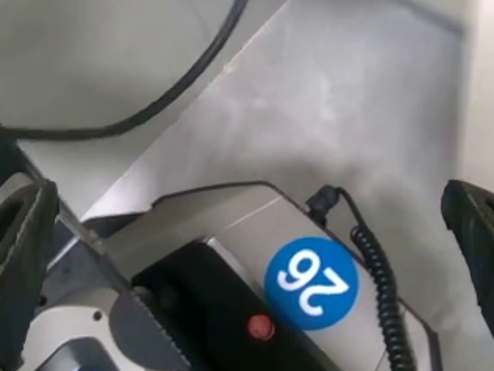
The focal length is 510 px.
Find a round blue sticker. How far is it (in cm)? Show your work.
Position in the image: (313, 277)
Opposite edges: (264, 283), (357, 283)
Span in pixels = 357 - 264 = 93 px
True span ≈ 9.5 cm
Distance from the camera = focal length * true span / span in pixels = 510 * 9.5 / 93 = 52.1 cm
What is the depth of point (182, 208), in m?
0.62
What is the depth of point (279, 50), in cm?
93.0
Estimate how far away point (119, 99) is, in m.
0.86
